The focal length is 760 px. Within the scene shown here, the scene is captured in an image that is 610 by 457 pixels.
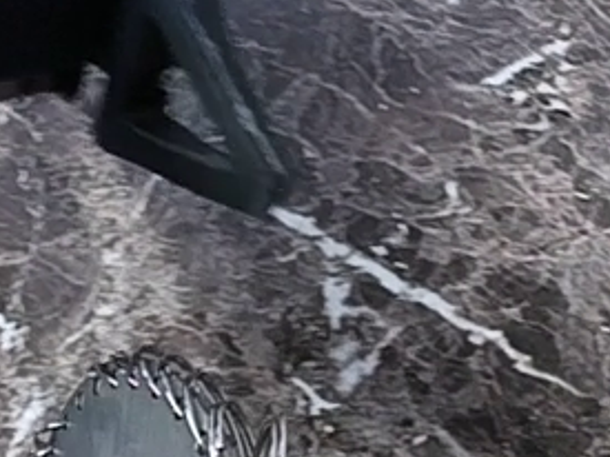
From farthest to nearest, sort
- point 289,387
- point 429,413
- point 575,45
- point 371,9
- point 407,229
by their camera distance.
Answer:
point 371,9 > point 575,45 > point 407,229 > point 289,387 > point 429,413

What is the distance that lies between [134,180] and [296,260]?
0.093 m

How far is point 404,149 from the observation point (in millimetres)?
282

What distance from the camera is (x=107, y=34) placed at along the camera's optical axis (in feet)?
0.685

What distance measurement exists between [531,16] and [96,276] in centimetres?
20.8

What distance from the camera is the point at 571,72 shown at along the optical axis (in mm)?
276

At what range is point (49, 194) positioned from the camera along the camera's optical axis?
33.7 cm

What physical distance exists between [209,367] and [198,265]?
4.4 cm

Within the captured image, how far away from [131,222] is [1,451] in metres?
0.107

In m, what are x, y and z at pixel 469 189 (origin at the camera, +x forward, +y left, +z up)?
(0.262, -0.057, 0.013)

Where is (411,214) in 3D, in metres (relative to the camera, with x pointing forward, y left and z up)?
(0.265, -0.037, 0.005)

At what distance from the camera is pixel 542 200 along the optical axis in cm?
24.9

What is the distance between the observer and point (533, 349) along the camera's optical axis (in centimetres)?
22.0

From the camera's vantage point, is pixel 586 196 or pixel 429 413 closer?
pixel 429 413

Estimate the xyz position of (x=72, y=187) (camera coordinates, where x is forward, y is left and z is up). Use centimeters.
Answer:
(33.4, 10.5, 1.7)

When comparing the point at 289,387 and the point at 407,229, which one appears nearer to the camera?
the point at 289,387

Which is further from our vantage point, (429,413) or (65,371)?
(65,371)

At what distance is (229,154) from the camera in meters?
0.181

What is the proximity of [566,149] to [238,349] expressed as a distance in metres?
0.133

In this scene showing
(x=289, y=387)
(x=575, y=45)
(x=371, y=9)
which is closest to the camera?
(x=289, y=387)

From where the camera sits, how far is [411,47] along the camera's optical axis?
12.33 inches

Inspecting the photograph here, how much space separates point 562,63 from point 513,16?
0.120 feet

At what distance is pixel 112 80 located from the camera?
0.209 metres
